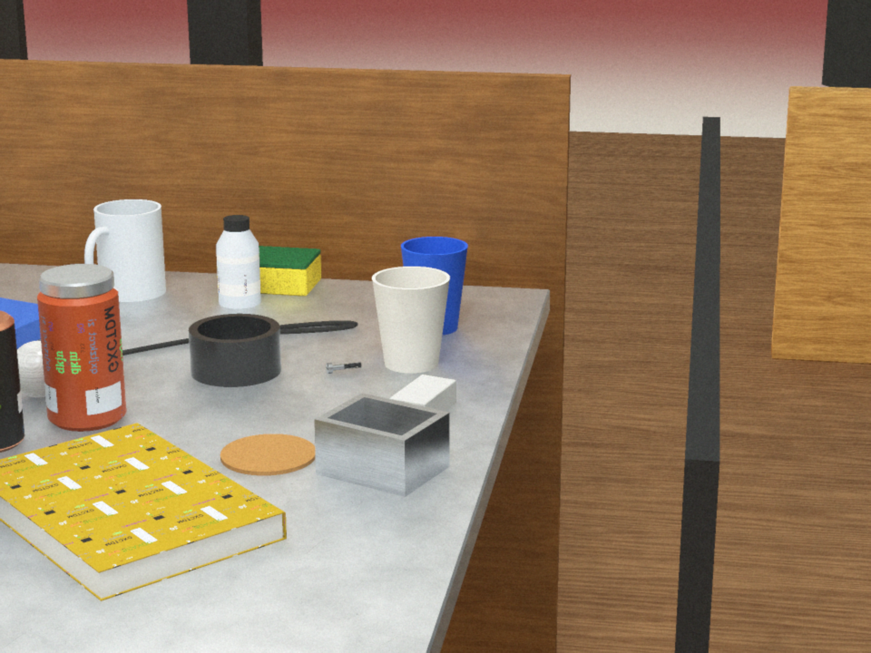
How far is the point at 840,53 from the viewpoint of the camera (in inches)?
266.25

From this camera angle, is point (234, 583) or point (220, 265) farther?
point (220, 265)

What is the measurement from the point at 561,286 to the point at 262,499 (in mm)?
800

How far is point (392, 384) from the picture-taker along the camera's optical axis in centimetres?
165.1

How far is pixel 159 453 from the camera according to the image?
142.1 centimetres

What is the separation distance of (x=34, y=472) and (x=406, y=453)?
1.050 ft

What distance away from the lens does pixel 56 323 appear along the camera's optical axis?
1494 millimetres

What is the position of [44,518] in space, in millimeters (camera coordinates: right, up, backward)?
(-315, -154, -1296)

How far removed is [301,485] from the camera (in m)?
1.414

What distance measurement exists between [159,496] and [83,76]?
88.7 centimetres

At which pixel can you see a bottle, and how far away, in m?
(238, 264), 1.869 m

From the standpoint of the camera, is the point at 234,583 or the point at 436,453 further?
the point at 436,453

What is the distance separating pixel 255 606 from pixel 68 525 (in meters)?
0.181

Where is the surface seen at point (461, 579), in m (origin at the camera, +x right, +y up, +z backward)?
(0.021, -0.204, -1.295)

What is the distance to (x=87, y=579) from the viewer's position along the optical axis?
1232 mm

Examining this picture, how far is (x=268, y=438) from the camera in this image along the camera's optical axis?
4.937 feet

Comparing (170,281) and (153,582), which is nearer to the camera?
(153,582)

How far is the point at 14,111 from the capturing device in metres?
2.091
